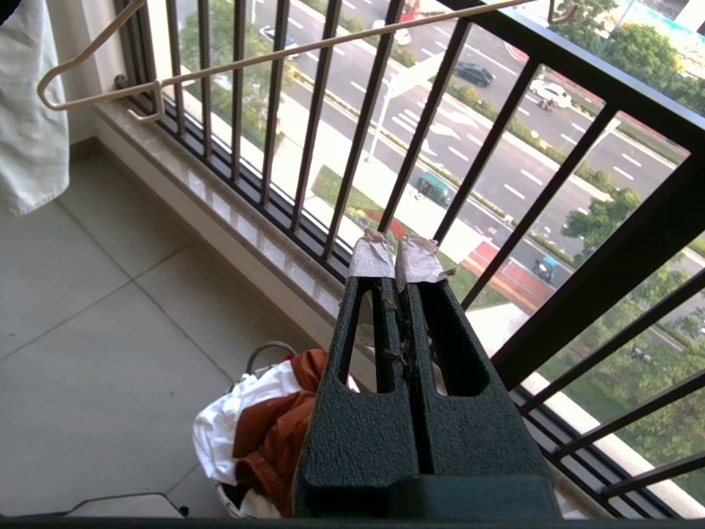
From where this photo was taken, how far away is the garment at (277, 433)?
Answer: 835 mm.
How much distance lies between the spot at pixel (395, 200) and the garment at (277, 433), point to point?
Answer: 490 mm.
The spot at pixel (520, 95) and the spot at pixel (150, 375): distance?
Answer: 1069 mm.
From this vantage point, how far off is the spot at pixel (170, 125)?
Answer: 1409 mm.
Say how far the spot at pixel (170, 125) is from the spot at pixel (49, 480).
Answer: 979 mm.
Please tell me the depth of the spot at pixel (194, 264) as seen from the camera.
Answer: 1387 mm.
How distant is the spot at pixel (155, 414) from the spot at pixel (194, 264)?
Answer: 428 mm.
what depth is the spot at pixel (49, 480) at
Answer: 1074 mm.
